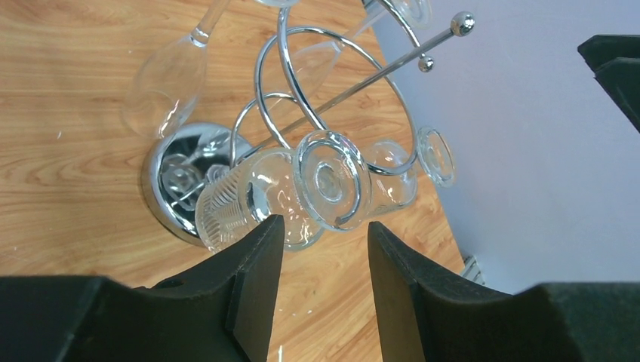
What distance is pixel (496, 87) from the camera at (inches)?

28.2 in

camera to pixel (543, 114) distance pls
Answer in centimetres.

67.1 cm

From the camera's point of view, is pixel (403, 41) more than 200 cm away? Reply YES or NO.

NO

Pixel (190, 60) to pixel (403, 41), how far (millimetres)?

694 mm

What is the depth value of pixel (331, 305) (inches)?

18.0 in

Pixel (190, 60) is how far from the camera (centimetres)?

26.3 cm

